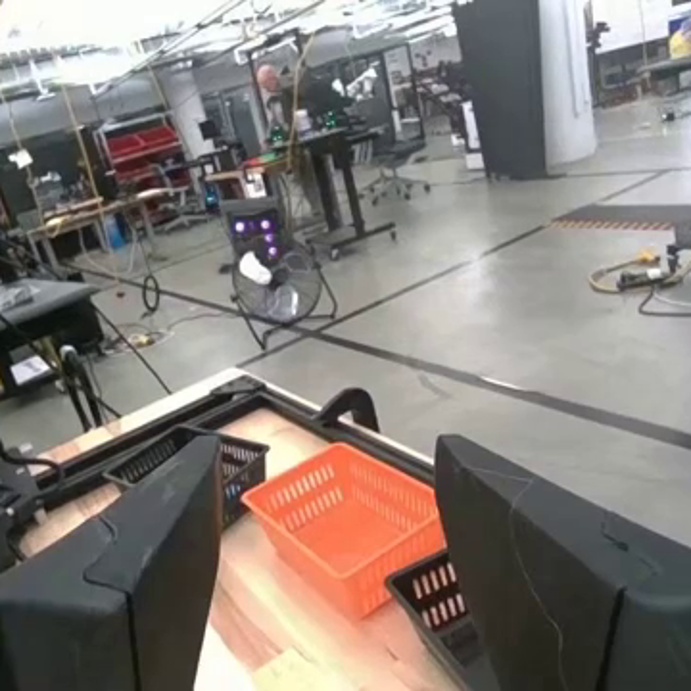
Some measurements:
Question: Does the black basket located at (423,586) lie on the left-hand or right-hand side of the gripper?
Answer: That's right.

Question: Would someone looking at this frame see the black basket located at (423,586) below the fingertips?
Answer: Yes.

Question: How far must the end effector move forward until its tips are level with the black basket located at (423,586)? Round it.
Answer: Looks like 24 cm.

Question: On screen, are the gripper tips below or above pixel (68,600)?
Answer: In the photo, the gripper tips are above pixel (68,600).

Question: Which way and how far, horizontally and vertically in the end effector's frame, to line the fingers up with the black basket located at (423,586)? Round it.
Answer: Go 9 cm to the right and 24 cm down.

